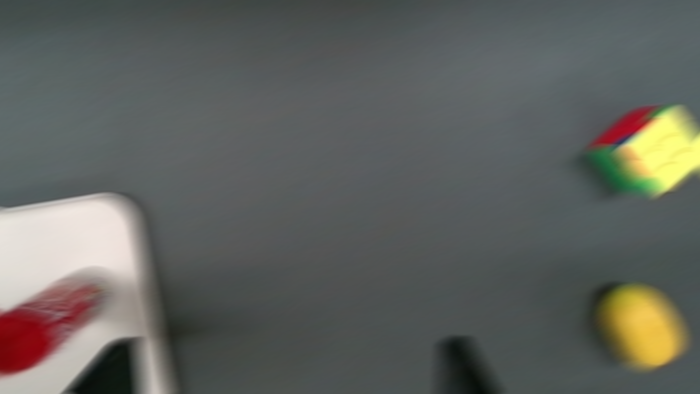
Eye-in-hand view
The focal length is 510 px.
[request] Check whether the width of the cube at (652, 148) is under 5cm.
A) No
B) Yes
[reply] A
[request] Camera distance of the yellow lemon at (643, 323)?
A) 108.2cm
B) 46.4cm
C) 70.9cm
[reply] B
